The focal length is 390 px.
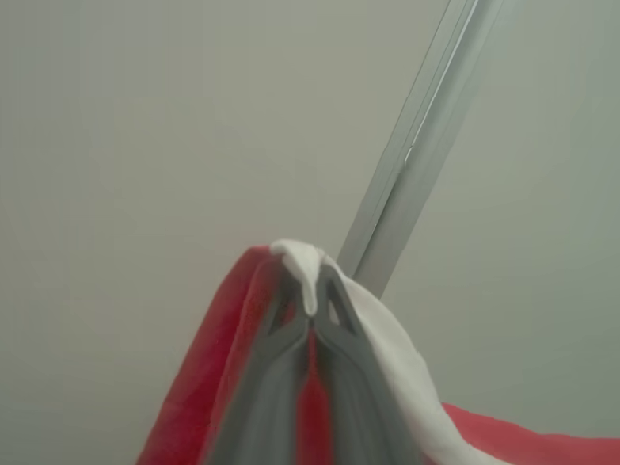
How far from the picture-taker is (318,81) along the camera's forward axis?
0.367 metres

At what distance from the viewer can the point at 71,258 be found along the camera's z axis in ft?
1.073

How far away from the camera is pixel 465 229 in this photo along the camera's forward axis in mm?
487

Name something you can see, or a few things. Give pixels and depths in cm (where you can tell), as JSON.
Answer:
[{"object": "pale wall", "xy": [8, 144], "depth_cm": 29.1}, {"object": "red garment", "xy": [183, 429]}]

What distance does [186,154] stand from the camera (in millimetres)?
341

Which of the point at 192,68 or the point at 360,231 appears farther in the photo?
the point at 360,231

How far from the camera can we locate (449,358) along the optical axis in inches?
21.02

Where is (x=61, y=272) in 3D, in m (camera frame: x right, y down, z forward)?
(-0.209, 0.034, 0.327)

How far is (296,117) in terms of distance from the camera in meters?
0.369

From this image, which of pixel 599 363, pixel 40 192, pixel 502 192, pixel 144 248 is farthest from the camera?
pixel 599 363

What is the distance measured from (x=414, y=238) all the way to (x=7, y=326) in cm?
41.1

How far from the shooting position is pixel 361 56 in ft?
1.232

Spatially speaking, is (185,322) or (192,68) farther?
(185,322)

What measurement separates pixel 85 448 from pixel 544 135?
62.7cm

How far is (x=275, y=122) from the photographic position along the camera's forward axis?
1.191ft

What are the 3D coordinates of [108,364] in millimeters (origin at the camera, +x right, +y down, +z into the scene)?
(-189, 125, 360)

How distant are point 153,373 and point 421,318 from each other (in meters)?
0.323

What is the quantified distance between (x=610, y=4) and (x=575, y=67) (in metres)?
0.083
